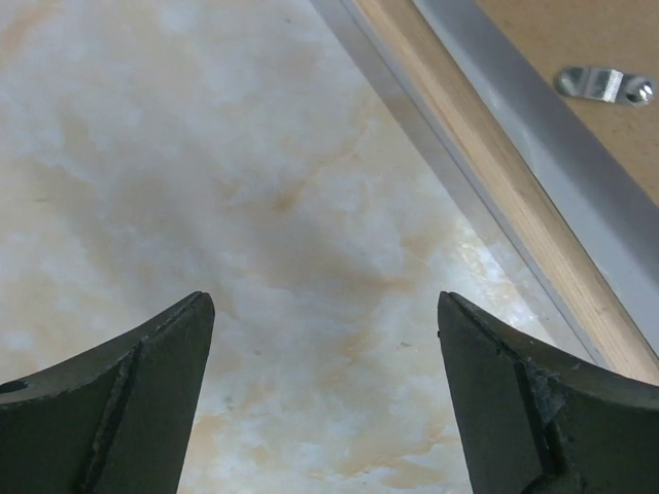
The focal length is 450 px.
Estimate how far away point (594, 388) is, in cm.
7.2
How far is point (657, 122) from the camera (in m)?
0.162
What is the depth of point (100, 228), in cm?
20.1
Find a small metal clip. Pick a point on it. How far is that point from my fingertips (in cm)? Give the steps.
Where the fingertips would meet: at (324, 305), depth ≈ 14.9 cm
Small metal clip: at (601, 85), depth ≈ 16.3 cm
Ahead = object depth - fingertip depth = 16.3 - 14.9 = 1.4 cm
Right of the fingertips ≈ 10.3 cm
Down from the fingertips ≈ -7.9 cm
Distance = √(ahead² + right² + down²) = √(1.4² + 10.3² + (-7.9)²) = 13.1 cm
